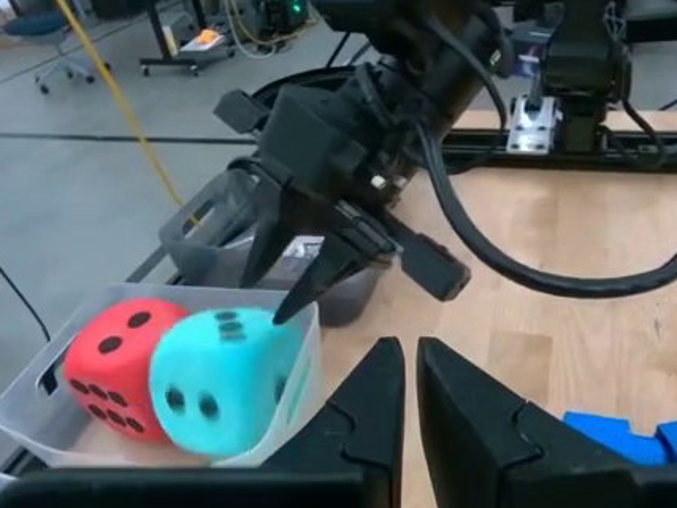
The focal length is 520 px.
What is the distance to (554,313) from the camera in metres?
0.432

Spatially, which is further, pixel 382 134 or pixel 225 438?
pixel 225 438

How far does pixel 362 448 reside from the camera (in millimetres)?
61

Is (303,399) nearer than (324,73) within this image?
Yes

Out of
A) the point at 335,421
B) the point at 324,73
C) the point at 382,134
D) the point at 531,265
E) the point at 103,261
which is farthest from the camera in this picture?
the point at 103,261

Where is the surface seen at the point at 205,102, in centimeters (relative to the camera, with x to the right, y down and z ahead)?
(-88.0, -100.3, 345.2)

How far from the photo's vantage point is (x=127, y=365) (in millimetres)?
345

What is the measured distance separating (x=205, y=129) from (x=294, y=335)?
116.82 inches

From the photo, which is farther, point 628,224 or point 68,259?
point 68,259

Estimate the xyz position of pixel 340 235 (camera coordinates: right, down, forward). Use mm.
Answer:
(1, -10, 294)

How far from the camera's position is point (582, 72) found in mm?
548

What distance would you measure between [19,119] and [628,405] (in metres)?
4.370

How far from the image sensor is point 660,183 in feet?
1.843

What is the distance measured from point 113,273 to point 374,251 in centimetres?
199.6

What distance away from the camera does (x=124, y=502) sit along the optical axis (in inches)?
1.40

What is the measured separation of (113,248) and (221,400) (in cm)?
210.1

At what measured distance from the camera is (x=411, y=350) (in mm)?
426

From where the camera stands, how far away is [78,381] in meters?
0.362

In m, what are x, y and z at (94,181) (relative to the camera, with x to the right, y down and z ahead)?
(-1.297, -0.383, 2.772)

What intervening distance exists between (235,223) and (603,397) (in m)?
0.377

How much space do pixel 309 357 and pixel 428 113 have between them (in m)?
0.173

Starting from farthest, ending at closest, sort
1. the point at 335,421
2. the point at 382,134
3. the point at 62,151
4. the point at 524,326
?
the point at 62,151 → the point at 524,326 → the point at 382,134 → the point at 335,421

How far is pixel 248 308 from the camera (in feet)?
1.160
